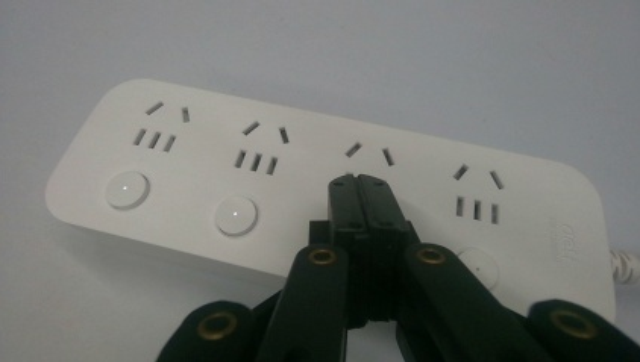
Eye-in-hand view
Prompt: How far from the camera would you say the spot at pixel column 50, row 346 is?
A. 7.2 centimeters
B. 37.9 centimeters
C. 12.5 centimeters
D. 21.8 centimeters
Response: C

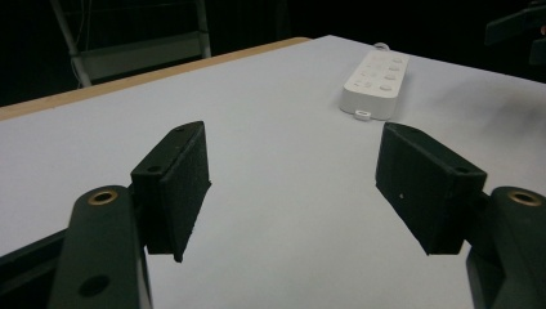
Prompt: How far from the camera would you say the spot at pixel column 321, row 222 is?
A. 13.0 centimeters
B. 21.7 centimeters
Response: B

